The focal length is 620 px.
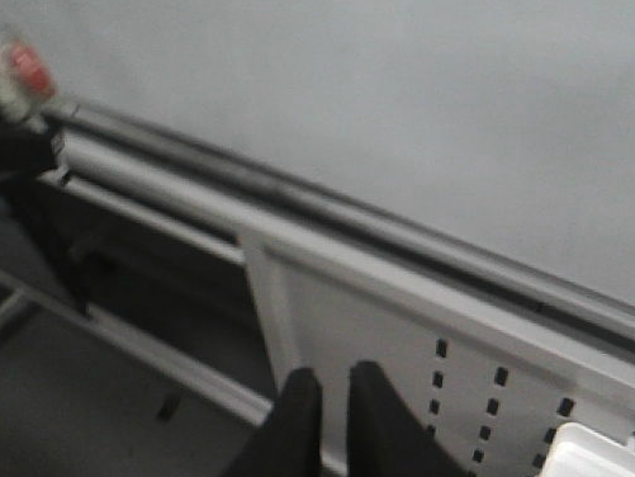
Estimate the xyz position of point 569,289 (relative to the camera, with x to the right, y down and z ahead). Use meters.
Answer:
(0.119, 0.024, 0.291)

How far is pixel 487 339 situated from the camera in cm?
34.6

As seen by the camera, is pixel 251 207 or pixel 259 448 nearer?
pixel 259 448

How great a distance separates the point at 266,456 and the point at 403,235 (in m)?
0.248

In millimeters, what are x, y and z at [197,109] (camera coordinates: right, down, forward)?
(-68, -73, 357)

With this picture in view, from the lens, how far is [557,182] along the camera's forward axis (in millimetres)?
257

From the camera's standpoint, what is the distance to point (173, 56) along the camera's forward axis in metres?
0.336

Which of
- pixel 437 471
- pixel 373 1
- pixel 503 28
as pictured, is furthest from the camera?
pixel 373 1

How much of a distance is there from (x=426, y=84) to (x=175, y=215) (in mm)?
273

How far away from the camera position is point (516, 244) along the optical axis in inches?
11.48

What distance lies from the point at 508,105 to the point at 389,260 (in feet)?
0.482

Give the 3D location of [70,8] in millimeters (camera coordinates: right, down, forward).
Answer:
(-138, -128, 355)

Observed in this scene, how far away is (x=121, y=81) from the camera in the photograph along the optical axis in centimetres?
37.9

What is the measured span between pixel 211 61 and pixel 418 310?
18.0cm

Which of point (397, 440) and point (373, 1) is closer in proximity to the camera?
point (397, 440)

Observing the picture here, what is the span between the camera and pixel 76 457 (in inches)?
46.60

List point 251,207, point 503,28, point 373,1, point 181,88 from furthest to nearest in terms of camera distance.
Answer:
point 251,207 → point 181,88 → point 373,1 → point 503,28

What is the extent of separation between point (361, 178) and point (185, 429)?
241mm

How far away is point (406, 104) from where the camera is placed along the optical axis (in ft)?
0.885

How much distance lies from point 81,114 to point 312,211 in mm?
189

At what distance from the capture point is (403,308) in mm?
390

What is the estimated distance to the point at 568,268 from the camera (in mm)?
283

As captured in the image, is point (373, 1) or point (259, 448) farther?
point (373, 1)
